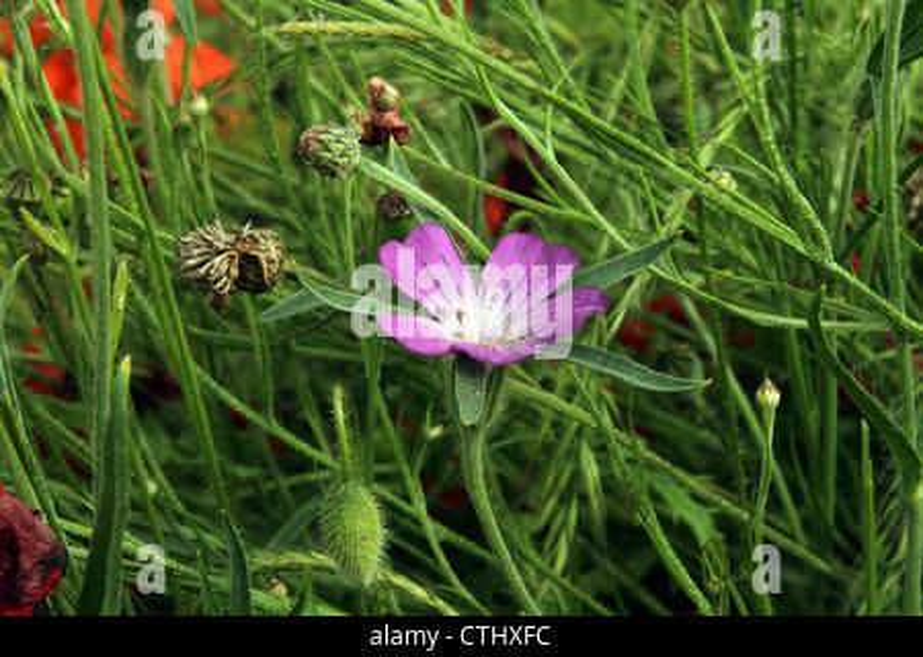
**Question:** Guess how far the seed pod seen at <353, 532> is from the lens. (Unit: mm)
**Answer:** roughly 292 millimeters

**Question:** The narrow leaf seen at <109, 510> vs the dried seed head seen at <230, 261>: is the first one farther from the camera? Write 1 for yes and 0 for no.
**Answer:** 0

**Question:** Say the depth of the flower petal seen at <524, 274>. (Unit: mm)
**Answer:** roughly 304 millimeters

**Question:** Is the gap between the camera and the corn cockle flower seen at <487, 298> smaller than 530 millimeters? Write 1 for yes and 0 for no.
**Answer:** 1

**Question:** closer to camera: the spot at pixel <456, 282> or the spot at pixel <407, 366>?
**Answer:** the spot at pixel <456, 282>

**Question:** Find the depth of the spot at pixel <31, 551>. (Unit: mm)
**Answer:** roughly 272 millimeters

